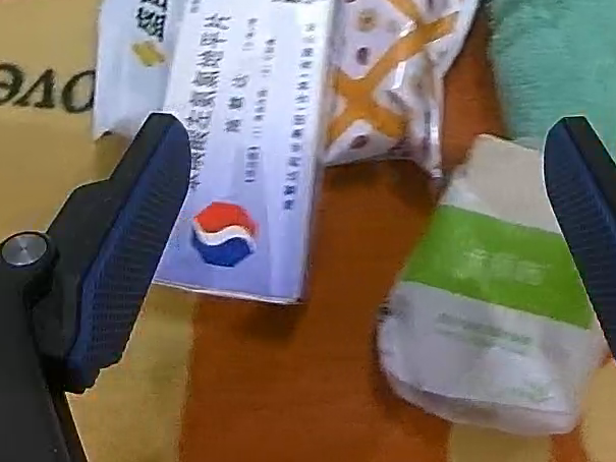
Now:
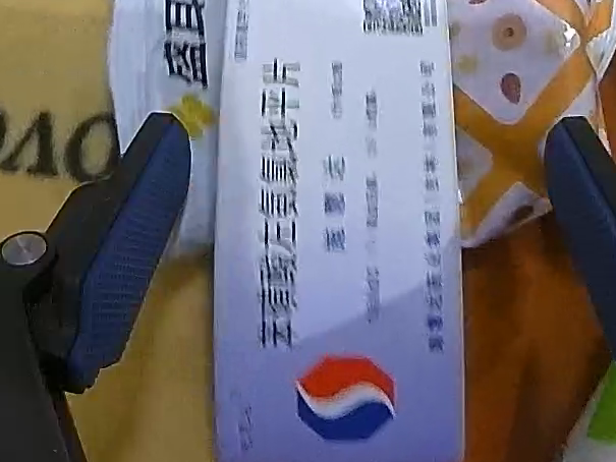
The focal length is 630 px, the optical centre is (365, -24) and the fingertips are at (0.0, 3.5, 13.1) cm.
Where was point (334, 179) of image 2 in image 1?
[239, 89]
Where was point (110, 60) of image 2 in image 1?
[99, 30]
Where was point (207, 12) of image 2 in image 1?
out of view
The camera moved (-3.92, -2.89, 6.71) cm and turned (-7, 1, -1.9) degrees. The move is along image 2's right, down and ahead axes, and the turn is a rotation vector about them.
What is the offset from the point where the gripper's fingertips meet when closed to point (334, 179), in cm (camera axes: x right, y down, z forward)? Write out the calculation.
In image 1: (239, 89)
Lens distortion: small
With the camera's turn undone = (239, 89) rotated by (7, -1, 1.9) degrees = (227, 7)
Parallax in y = 7 − 179 = -172 px
Pixels from centre = 7 − (-24) = 31 px
Depth = (focal length × move down − pixels from centre × move ahead) ÷ parallax = (630 × (-2.89) − 31 × 6.71) ÷ (-172) = (-1820.7 − 208.01) ÷ (-172) = -2028.71 ÷ (-172) = 11.8 cm
Right of the camera ≈ -0.6 cm
Down from the camera ≈ 4.0 cm
From the fingertips = (right, down, depth) − fingertips = (-0.6, 4.0, 11.8) − (0.0, 3.5, 13.1) = (-0.6, 0.5, -1.3) cm
Is that point where the fingertips would close? yes
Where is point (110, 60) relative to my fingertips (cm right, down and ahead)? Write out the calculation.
In image 1: (99, 30)
Lens distortion: large, but it mostly cancels out here
With the camera's turn undone = (99, 30) rotated by (7, -1, 1.9) degrees = (86, -56)
Parallax in y = -56 − 60 = -116 px
Pixels from centre = -56 − (-24) = -32 px
Depth = (focal length × move down − pixels from centre × move ahead) ÷ parallax = (630 × (-2.89) − (-32) × 6.71) ÷ (-116) = (-1820.7 − (-214.72)) ÷ (-116) = -1605.98 ÷ (-116) = 13.8 cm
Right of the camera ≈ -6.0 cm
Down from the camera ≈ 2.0 cm
From the fingertips = (right, down, depth) − fingertips = (-6.0, 2.0, 13.8) − (0.0, 3.5, 13.1) = (-6.0, -1.5, 0.7) cm
Is that point where the fingertips would close? no
